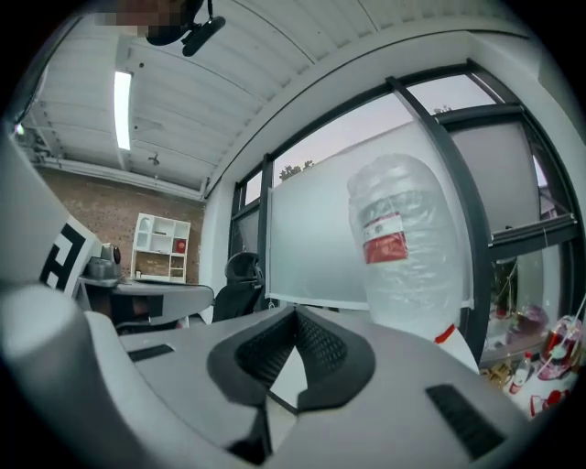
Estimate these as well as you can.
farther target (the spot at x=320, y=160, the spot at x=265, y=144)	the spot at x=265, y=144
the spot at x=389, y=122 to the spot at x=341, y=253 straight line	109.2 cm
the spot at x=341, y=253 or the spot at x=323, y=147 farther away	the spot at x=323, y=147
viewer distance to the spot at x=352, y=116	98.8 cm
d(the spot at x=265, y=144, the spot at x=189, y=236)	241.1 cm
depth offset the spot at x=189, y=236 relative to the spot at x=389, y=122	175.3 cm
